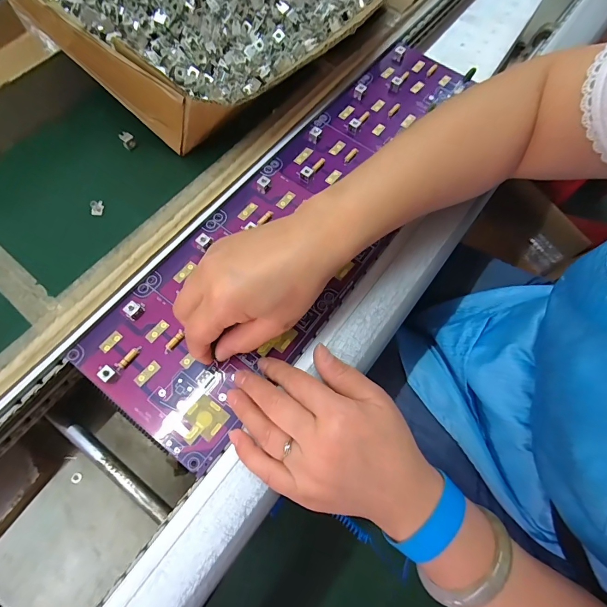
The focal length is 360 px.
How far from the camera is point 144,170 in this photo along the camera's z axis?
0.345 m

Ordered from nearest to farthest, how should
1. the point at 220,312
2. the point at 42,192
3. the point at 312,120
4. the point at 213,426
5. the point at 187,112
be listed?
1. the point at 220,312
2. the point at 213,426
3. the point at 187,112
4. the point at 42,192
5. the point at 312,120

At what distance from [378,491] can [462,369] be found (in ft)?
0.772

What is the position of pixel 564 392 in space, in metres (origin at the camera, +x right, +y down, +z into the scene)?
(0.195, 0.066, 0.271)

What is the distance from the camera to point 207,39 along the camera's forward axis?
358 mm

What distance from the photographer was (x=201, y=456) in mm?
265

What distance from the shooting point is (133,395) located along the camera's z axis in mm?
277

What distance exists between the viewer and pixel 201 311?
0.230 m

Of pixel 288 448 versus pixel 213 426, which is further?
pixel 213 426

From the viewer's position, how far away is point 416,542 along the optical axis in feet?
0.788

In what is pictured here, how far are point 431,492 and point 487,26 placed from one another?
2.105ft

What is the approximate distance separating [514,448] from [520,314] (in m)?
0.155

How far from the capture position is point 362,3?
406mm

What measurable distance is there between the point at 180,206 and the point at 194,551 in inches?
10.51

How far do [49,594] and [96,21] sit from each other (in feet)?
1.637

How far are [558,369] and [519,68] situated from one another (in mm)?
232

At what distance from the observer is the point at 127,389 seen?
277 mm

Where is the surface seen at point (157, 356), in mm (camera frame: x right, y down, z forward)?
(-117, 43, 289)

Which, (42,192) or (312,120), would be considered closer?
(42,192)

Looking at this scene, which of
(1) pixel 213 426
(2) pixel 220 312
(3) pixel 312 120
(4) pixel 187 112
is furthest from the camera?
(3) pixel 312 120

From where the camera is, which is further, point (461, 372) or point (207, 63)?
point (461, 372)

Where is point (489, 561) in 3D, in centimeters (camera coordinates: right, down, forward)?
(12.3, 17.2, 24.1)

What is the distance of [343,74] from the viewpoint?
41.6 cm
